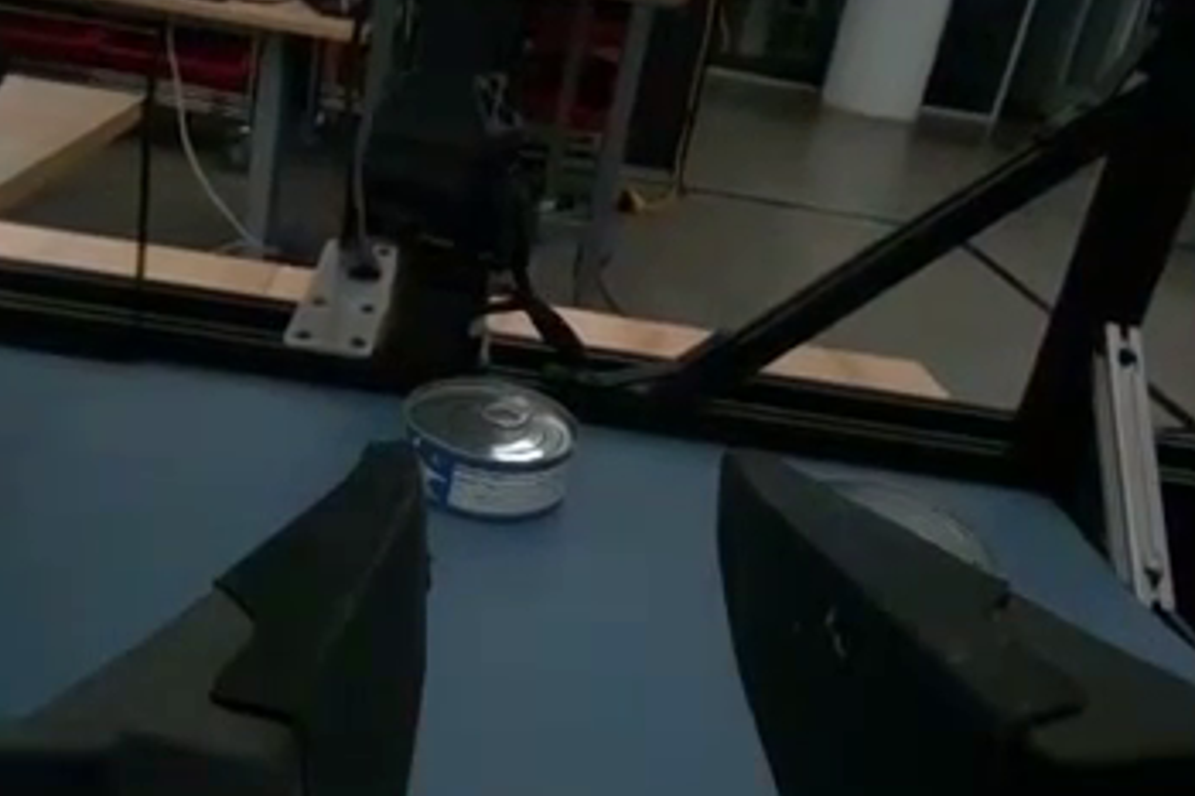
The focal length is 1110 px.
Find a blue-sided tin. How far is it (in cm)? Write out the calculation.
Position in the image: (493, 432)
Opposite edges: (414, 447), (575, 447)
Apparent size = 575 - 414 = 161 px
Real size ≈ 7.7 cm
Depth = focal length * real size / apparent size = 1110 * 7.7 / 161 = 53.1 cm
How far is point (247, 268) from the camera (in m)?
0.726
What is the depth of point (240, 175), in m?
3.434
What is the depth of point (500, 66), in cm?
56.5
